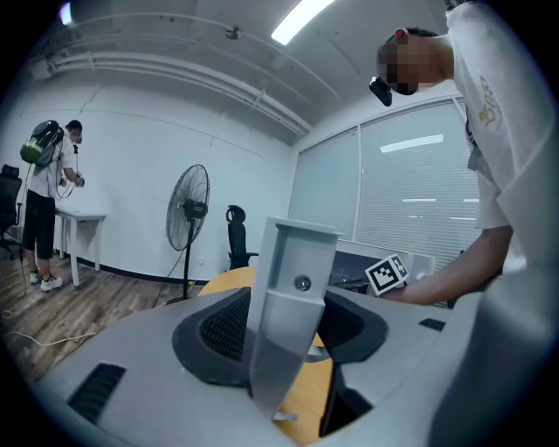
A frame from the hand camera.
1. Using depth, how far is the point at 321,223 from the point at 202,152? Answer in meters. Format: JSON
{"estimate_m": 1.819}
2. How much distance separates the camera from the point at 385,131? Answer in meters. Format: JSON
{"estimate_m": 0.949}
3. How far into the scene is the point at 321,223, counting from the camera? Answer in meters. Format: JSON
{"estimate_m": 1.456}
